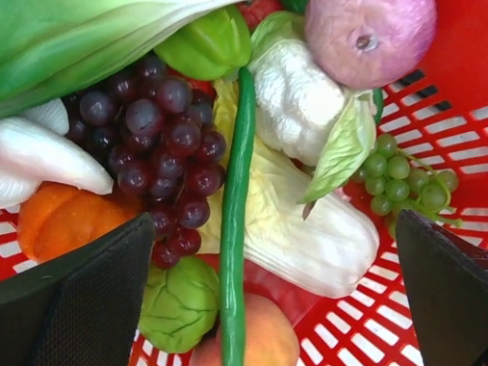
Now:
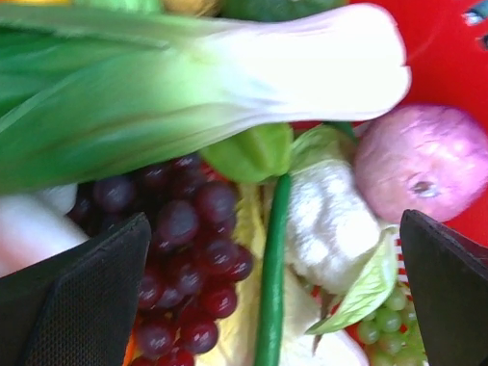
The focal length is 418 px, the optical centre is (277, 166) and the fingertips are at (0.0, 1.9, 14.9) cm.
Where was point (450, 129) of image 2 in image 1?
out of view
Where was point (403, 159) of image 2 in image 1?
[336, 18]
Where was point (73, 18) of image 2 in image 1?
out of view
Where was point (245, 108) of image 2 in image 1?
[168, 2]
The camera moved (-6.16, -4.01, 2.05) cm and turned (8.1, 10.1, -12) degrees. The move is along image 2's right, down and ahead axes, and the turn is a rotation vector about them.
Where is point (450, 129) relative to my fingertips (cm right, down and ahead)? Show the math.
Same point in image 1: out of view, so can't triangulate
Depth: about 21.6 cm
Right of the camera = (x - centre x) * depth / focal length = (450 - 277) * 21.6 / 418 = 8.9 cm
Down from the camera = (y - centre y) * depth / focal length = (129 - 166) * 21.6 / 418 = -1.9 cm
From the fingertips = (right, down, depth) - fingertips = (8.9, -1.9, 21.6) - (0.0, 1.9, 14.9) = (8.9, -3.8, 6.7) cm
Between the fingers? no
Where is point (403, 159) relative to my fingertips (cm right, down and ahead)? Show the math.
Same point in image 1: (336, 18)
Lens distortion: small
Without the rotation = (336, 18) rotated by (-8.1, -10.1, 12) degrees = (283, 90)
Disparity in x = 283 - 403 = -120 px
Pixels from centre = 283 - 277 = 6 px
Depth = (focal length * move right - pixels from centre * move ahead) / disparity = (418 * (-6.16) - 6 * 2.05) / (-120) = (-2574.88 - 12.3) / (-120) = -2587.18 / (-120) = 21.6 cm
Right of the camera = (x - centre x) * depth / focal length = (403 - 277) * 21.6 / 418 = 6.5 cm
Down from the camera = (y - centre y) * depth / focal length = (159 - 166) * 21.6 / 418 = -0.4 cm
From the fingertips = (right, down, depth) - fingertips = (6.5, -0.4, 21.6) - (0.0, 1.9, 14.9) = (6.5, -2.3, 6.7) cm
Between the fingers? no
